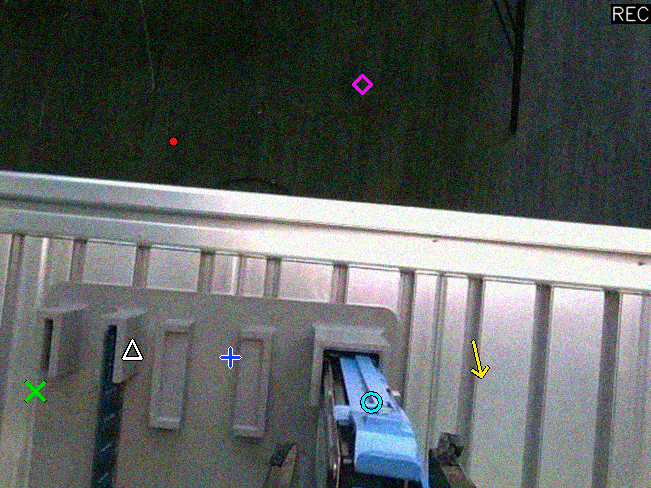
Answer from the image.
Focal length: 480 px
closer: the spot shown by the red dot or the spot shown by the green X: The spot shown by the green X.
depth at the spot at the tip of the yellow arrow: 28.3 centimeters.
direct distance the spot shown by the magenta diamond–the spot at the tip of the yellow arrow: 93.0 centimeters.
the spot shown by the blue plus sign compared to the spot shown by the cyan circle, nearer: The spot shown by the cyan circle.
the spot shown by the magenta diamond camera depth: 110.1 centimeters.
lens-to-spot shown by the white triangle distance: 26.3 centimeters.
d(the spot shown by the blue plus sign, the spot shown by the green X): 12.0 centimeters.
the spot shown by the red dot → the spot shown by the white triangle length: 91.1 centimeters.
